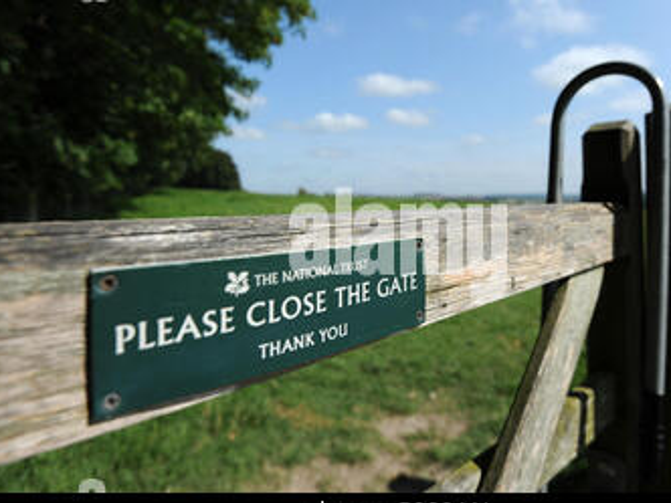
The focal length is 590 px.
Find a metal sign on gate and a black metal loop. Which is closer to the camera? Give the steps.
Metal sign on gate: at (239, 320), depth ≈ 39.6 cm
Black metal loop: at (651, 203), depth ≈ 73.2 cm
Compare the depths: 39.6 < 73.2
Closer to the camera: metal sign on gate
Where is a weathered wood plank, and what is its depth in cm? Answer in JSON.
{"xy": [544, 388], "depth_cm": 64.5}
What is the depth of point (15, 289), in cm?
32.8
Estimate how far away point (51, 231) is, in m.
0.337
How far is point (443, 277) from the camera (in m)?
0.533
